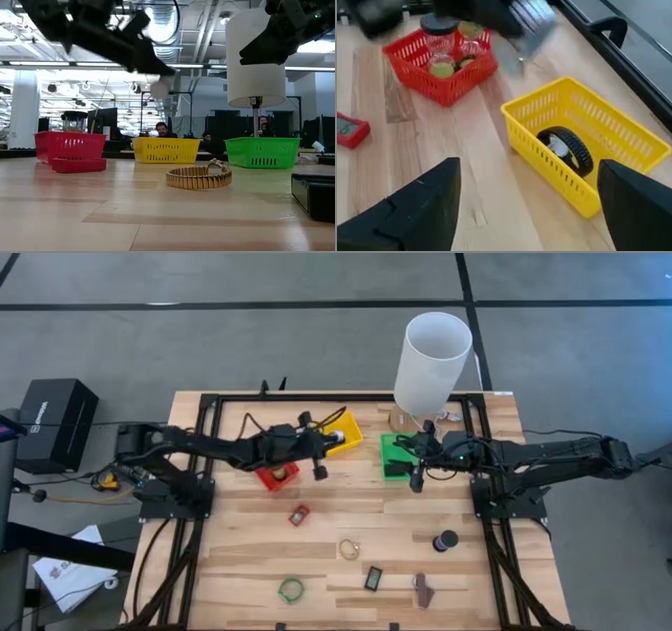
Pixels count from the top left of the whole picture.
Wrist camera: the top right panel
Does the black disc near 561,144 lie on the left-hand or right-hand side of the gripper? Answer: Right
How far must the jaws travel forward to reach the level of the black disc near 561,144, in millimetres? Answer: ~231 millimetres
